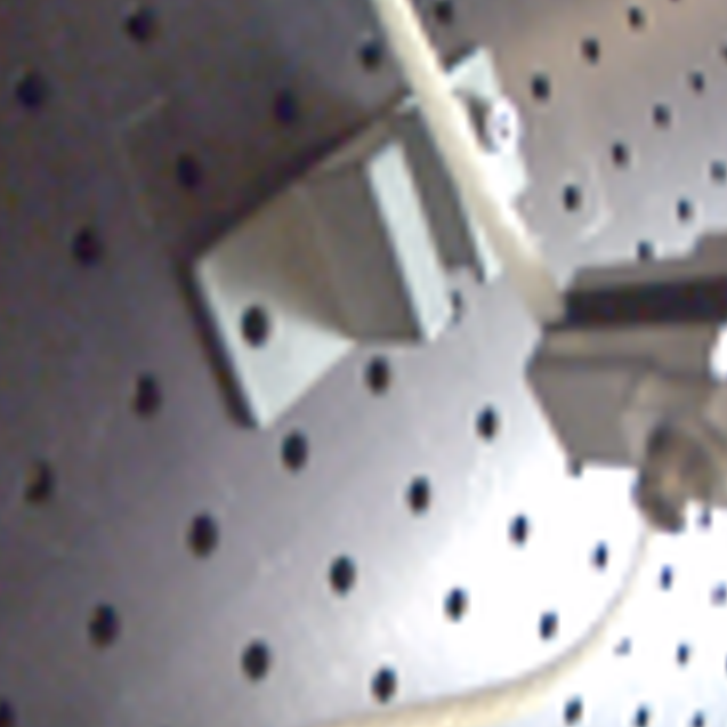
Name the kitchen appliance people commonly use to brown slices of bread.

a toaster

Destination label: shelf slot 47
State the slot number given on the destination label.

47

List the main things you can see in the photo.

metal bracket, pale cable, grey gripper part, perforated metal surface

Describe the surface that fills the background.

It is a grey metal surface with a regular grid of small dark holes.

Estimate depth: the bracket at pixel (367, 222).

16.2 centimetres

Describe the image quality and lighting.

blurry, with a bright overexposed area at the lower right

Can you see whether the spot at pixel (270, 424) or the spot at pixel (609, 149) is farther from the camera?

the spot at pixel (609, 149)

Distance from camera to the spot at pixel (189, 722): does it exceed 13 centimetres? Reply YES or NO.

YES

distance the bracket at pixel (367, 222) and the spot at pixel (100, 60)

5.7 centimetres

